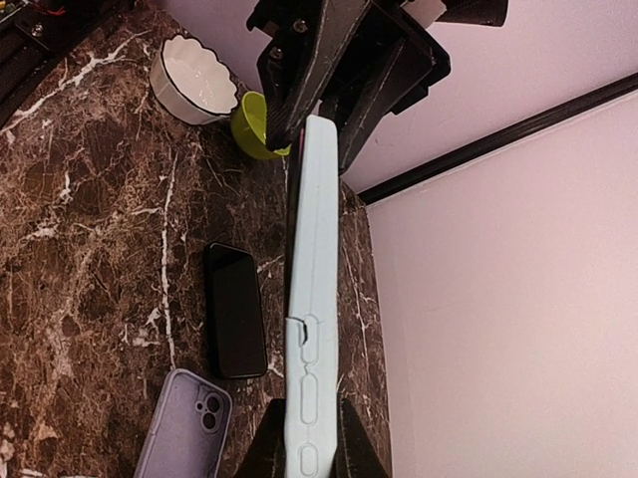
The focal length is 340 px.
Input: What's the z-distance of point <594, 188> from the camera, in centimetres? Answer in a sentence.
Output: From the viewpoint of this photo, point <594, 188> is 55.0 centimetres away.
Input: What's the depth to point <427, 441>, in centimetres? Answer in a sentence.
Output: Along the camera's viewing axis, point <427, 441> is 54.9 centimetres out.
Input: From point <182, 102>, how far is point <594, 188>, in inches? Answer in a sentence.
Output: A string stretched from point <182, 102> to point <594, 188> would measure 31.0 inches.
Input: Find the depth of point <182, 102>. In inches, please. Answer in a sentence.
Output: The range from the camera to point <182, 102> is 14.4 inches.
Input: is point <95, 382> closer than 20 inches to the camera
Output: Yes.
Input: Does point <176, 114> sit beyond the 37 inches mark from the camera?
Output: No.
